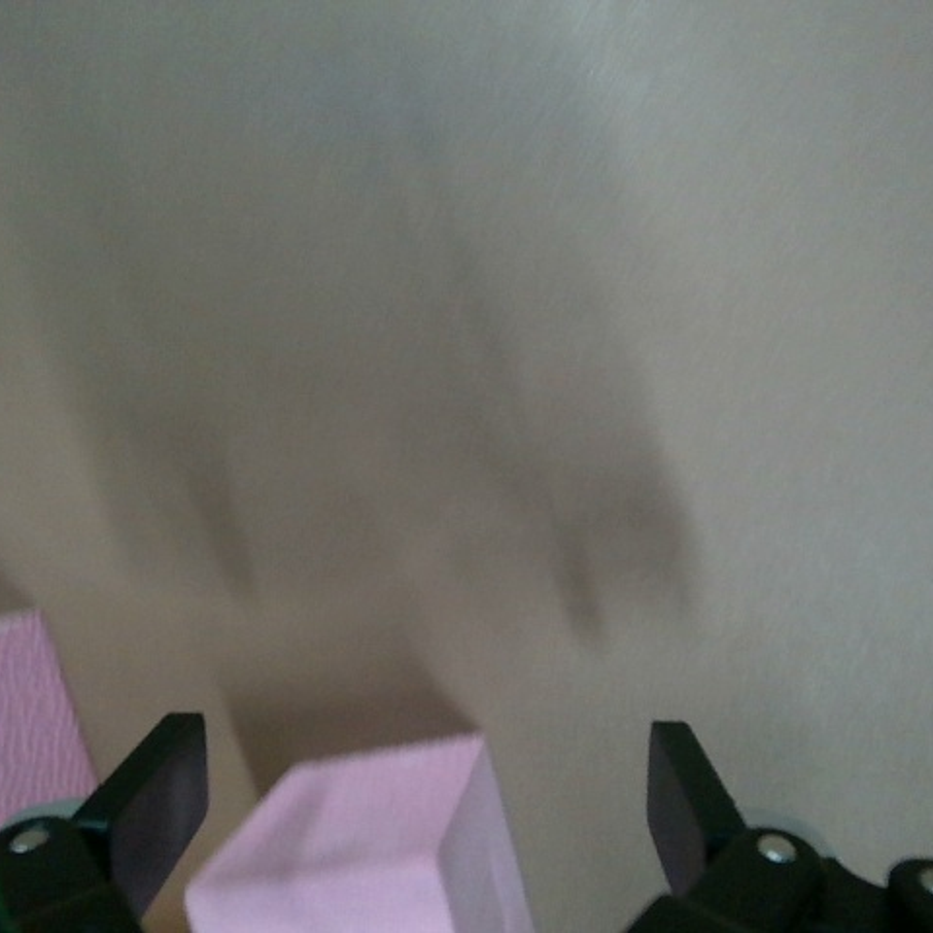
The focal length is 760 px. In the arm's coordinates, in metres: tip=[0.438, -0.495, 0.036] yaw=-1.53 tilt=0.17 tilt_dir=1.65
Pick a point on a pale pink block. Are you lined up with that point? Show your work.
Pale pink block: pixel (381, 840)
Where the gripper would land: (466, 685)
Offset right in the image ~ -0.011 m
Offset up in the image ~ -0.019 m
Image right, in the arm's axes = (cos(yaw), sin(yaw)) = (cos(-1.53), sin(-1.53)) = (0.041, -0.999)
Image up, in the arm's axes = (-sin(yaw), cos(yaw)) = (0.999, 0.041)
Move = offset right * image right + offset up * image up = -0.011 * (0.041, -0.999) + (-0.019) * (0.999, 0.041) = (-0.019, 0.010) m
Target = tip + move = (0.438, -0.495) + (-0.019, 0.010) = (0.419, -0.485) m
Distance to move = sqrt((-0.019)**2 + 0.010**2) = 0.021 m
Lined up (within 0.02 m)? 0.021 >= 0.02, so no
